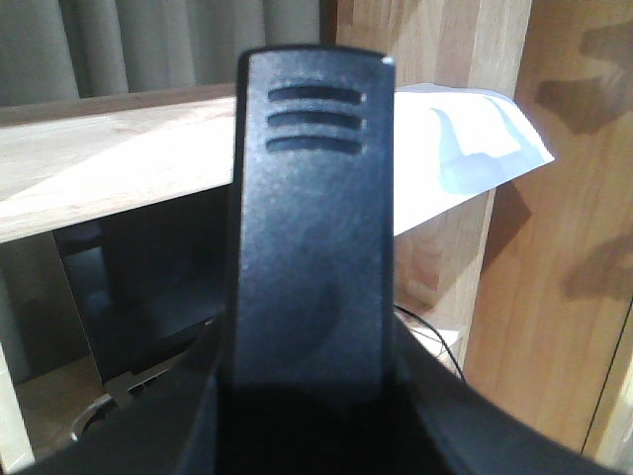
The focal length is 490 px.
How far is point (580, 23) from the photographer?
63.3cm

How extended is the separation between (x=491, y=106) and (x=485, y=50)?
81 mm

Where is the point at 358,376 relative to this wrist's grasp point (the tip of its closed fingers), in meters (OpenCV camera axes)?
(0.008, -0.005, -0.041)

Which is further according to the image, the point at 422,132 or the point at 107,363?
the point at 107,363

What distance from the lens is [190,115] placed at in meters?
0.482

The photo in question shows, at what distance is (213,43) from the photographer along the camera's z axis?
2.349ft

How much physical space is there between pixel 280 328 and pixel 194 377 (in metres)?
0.015

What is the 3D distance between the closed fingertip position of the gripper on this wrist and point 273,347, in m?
0.042

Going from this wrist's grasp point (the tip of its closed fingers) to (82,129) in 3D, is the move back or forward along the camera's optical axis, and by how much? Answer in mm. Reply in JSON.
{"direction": "forward", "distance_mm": 303}

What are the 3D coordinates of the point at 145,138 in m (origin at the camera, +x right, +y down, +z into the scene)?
(-0.129, -0.065, 0.401)

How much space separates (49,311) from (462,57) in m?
0.632

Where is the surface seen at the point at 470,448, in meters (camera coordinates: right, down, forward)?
(0.021, 0.029, 0.062)

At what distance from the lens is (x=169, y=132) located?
1.377 feet

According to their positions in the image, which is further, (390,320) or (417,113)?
(417,113)

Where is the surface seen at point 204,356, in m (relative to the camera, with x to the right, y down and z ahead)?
(-0.017, 0.024, 0.085)

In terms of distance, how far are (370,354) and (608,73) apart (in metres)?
0.689

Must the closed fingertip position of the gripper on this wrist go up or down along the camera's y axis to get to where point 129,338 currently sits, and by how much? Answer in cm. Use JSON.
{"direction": "down", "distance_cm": 12.6}

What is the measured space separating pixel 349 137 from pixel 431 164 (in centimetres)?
39.1

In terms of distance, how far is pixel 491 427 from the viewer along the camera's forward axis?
6.5cm

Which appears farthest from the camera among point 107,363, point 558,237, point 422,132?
point 558,237

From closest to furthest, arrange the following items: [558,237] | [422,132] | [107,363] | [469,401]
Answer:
[469,401], [422,132], [107,363], [558,237]

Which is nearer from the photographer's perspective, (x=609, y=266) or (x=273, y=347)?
(x=273, y=347)

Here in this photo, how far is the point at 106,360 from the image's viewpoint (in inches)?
24.48

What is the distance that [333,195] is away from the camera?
0.084 metres

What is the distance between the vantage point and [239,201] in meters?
0.084

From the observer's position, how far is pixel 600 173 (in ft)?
2.158

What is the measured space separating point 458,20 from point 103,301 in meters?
0.553
